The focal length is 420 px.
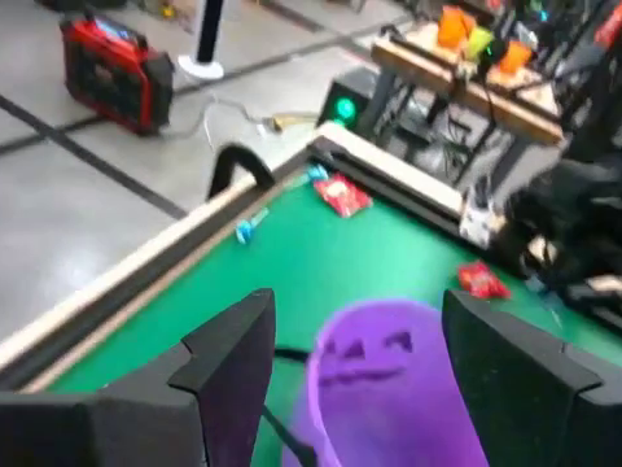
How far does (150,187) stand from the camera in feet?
6.237

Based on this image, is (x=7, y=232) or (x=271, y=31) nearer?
(x=7, y=232)

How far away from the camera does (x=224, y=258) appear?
50.7 centimetres

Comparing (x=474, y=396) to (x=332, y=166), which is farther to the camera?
(x=332, y=166)

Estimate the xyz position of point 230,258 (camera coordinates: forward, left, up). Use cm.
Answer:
(51.0, 9.7, -3.1)

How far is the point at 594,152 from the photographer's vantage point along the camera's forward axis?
1.835 ft

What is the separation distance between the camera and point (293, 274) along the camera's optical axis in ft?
1.718

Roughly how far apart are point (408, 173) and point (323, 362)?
548mm

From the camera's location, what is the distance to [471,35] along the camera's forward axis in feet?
6.293

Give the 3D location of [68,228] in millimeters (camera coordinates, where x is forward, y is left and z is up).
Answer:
(1580, 899, 16)

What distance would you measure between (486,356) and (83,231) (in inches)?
68.87

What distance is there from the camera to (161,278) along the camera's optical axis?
0.456 meters

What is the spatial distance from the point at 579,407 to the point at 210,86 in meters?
3.024

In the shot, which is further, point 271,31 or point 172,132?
point 271,31

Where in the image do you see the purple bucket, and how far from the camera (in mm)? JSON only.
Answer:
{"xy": [389, 378], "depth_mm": 388}

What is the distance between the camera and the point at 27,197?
162.5 cm

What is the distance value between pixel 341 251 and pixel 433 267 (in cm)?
14.8

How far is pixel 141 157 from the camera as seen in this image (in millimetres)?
2039
